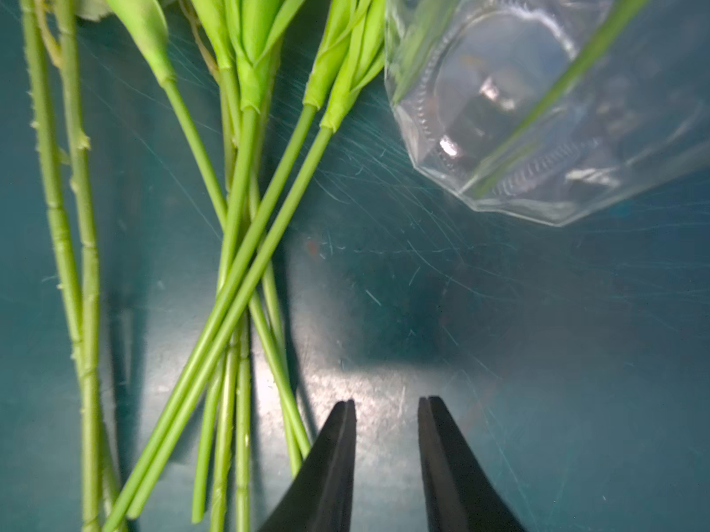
The camera is separated from the stems at x=232, y=276 by 0.12 metres.
The camera is separated from the spot at pixel x=313, y=243 by 0.14 metres.
The camera is separated from the spot at pixel x=207, y=107 by 0.13 metres.
The camera is separated from the spot at pixel x=217, y=253 by 0.14 metres.
The camera is separated from the spot at pixel x=474, y=353 by 0.14 metres.
The camera is separated from the spot at pixel x=77, y=258 by 0.14 metres.
